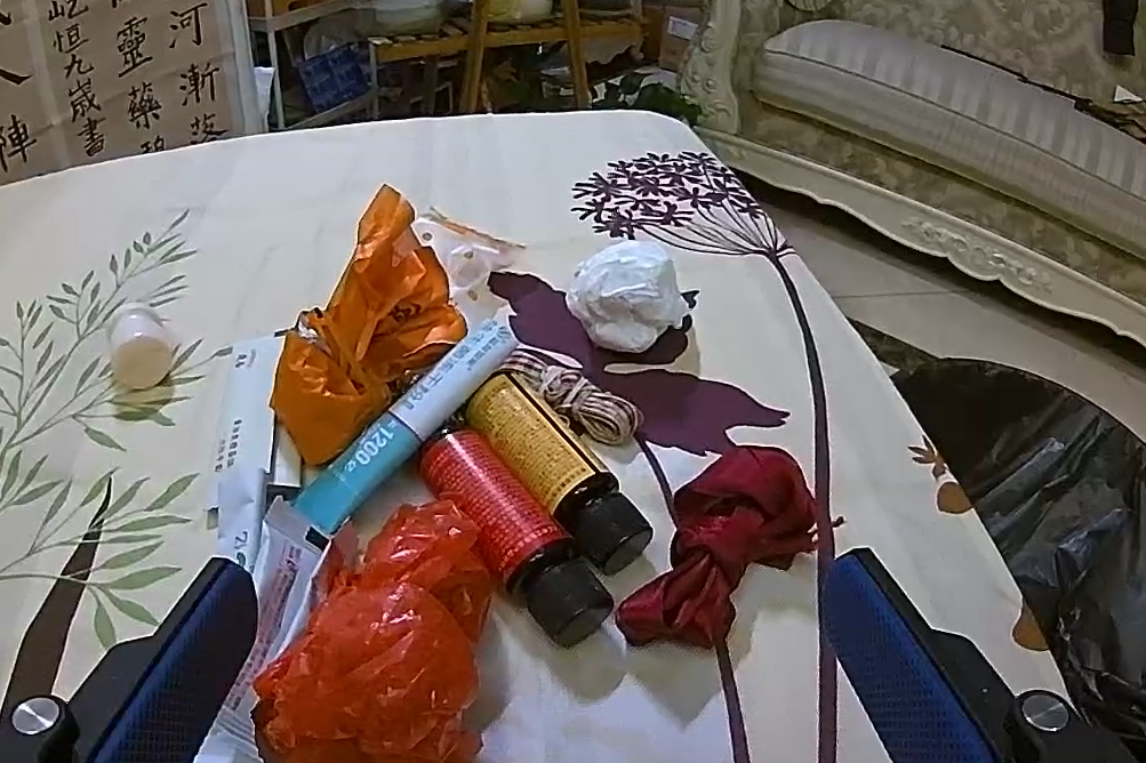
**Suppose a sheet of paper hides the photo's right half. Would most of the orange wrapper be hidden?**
no

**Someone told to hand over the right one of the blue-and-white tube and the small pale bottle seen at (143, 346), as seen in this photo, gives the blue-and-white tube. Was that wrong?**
no

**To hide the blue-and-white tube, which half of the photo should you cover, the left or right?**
left

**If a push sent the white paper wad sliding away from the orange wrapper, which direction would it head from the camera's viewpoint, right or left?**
right

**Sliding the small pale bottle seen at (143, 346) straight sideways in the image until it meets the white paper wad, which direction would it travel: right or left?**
right

